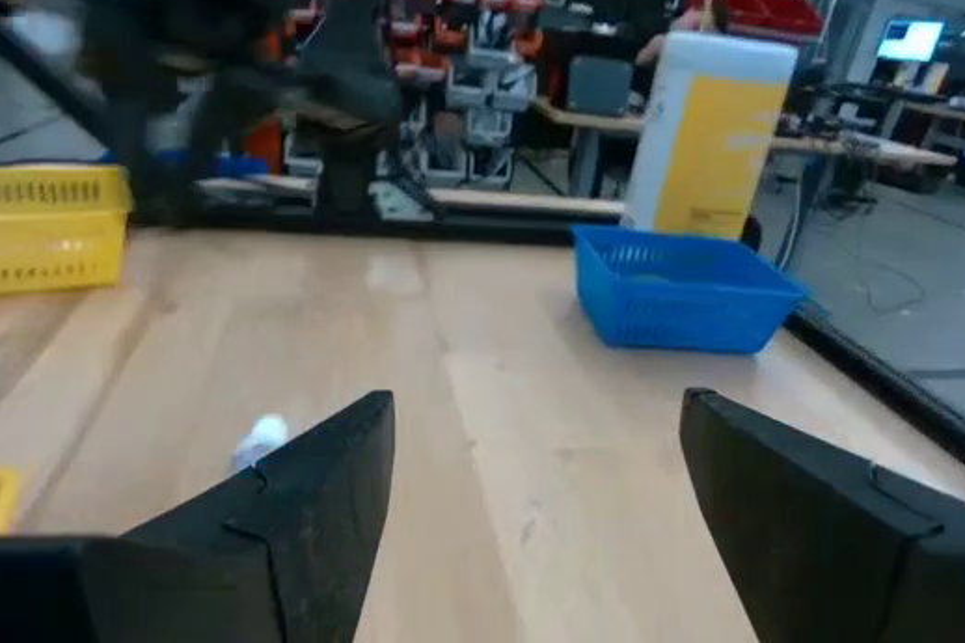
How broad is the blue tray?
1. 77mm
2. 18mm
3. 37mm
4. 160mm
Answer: 4
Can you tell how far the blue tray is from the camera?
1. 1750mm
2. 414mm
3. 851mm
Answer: 2
